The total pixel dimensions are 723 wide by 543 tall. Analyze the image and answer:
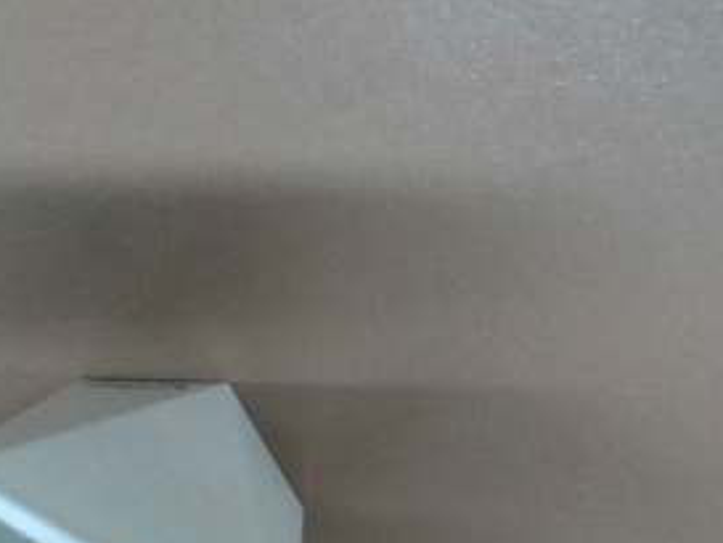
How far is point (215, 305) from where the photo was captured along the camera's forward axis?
21.1 cm

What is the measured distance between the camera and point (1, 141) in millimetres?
208

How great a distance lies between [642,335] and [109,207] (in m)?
0.11

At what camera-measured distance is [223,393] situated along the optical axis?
209 mm

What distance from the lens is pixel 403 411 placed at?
213 millimetres

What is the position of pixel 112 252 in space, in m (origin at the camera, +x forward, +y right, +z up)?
(0.210, -0.051, 0.004)

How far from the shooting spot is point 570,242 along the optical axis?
0.21 metres

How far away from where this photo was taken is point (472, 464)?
214 millimetres

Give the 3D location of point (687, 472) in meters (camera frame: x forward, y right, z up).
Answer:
(0.212, 0.068, -0.042)

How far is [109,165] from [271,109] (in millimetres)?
35

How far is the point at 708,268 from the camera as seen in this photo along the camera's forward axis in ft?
0.68

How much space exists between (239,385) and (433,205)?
0.06 metres

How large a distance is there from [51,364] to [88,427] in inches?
2.34

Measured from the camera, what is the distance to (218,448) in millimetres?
182

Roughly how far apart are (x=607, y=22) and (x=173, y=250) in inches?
3.85

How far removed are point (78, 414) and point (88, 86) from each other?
6.9 cm

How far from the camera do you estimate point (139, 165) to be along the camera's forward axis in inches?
8.16

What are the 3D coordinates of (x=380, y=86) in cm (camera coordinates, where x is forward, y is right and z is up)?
(20.3, 0.4, 3.7)
